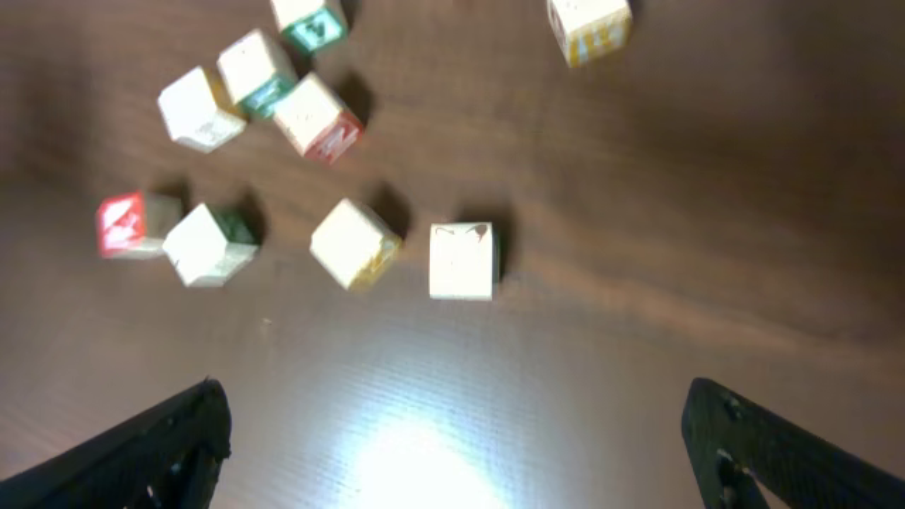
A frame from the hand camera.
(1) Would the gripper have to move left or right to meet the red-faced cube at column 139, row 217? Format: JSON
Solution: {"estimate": "left"}
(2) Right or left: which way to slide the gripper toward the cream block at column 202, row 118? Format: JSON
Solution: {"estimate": "left"}
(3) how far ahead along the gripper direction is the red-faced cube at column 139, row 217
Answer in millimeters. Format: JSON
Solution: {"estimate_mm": 175}
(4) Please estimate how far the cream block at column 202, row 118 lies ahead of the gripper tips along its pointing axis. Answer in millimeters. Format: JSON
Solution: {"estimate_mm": 192}
